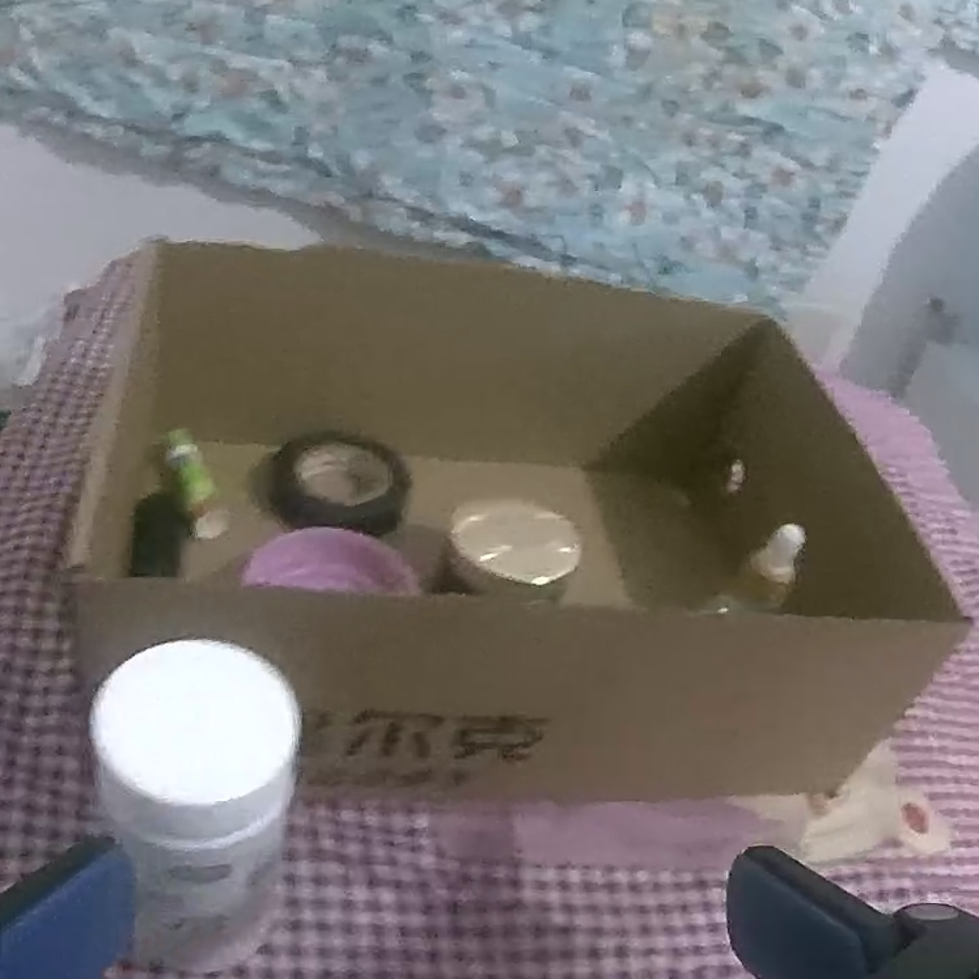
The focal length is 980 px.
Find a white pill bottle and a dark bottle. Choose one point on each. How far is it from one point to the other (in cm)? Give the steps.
White pill bottle: at (196, 809), depth: about 21.7 cm
Dark bottle: at (164, 528), depth: about 40.2 cm
Offset in the image plane: about 10.2 cm
Depth offset = 40.2 - 21.7 = 18.5 cm
Total distance = sqrt(offset in the image plane^2 + depth offset^2) = sqrt(10.2^2 + 18.5^2) = 21.1 cm
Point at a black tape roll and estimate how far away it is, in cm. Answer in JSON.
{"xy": [340, 482], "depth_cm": 45.9}
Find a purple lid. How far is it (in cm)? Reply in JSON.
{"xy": [327, 560], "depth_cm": 40.4}
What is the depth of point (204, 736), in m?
0.23
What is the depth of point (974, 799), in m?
0.40
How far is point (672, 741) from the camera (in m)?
0.34
